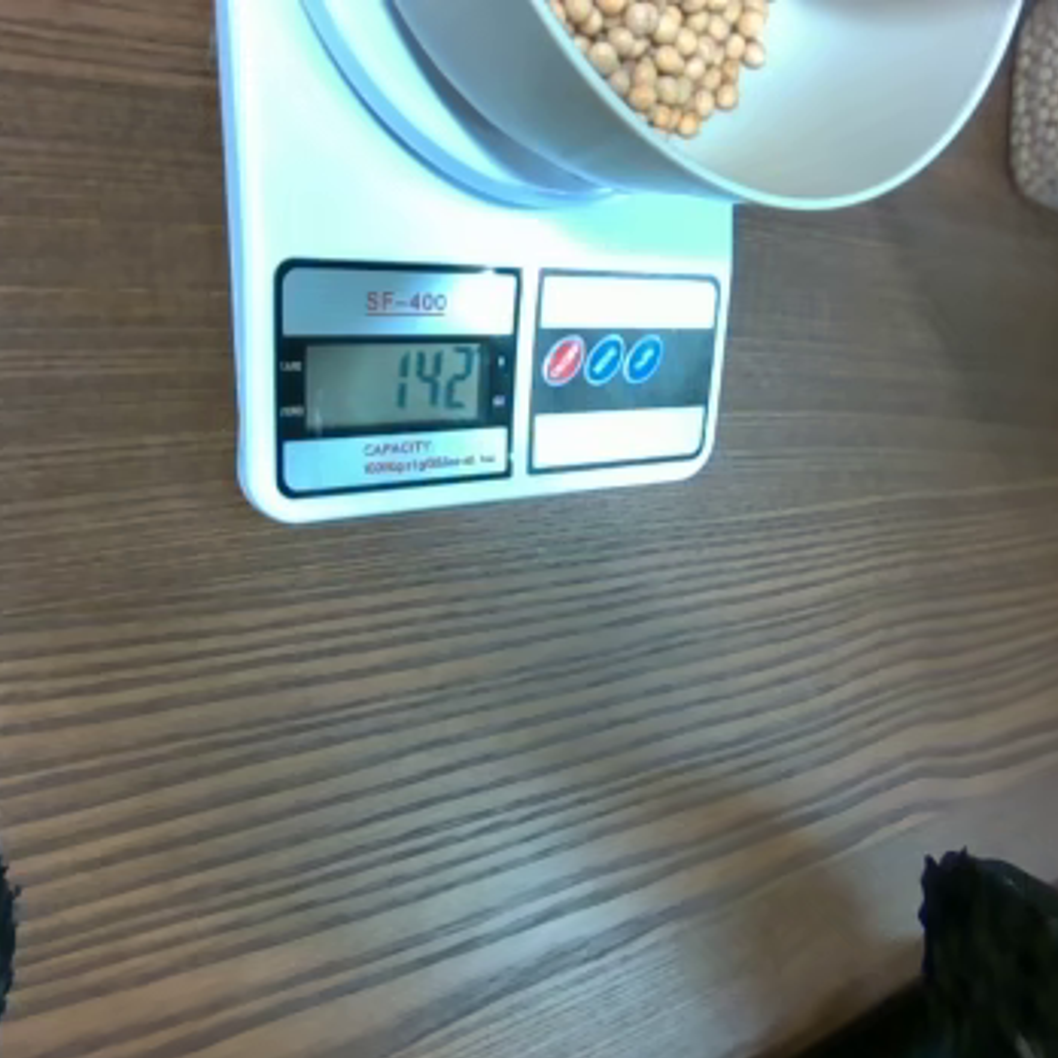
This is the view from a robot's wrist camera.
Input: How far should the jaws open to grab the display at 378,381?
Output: Looks like 0.019m.
